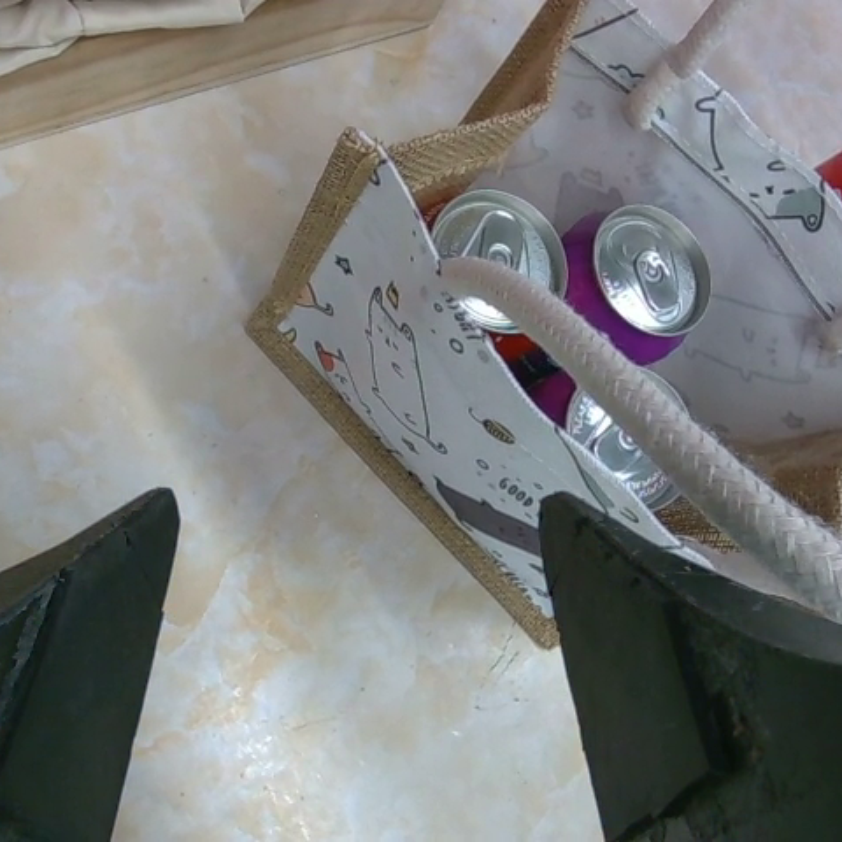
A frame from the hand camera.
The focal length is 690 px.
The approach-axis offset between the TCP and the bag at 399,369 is 8.8 cm.
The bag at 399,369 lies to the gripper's right.
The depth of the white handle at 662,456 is 11.6 cm.
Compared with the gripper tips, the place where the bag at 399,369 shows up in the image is higher.
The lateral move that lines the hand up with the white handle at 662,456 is 5.2 cm right.
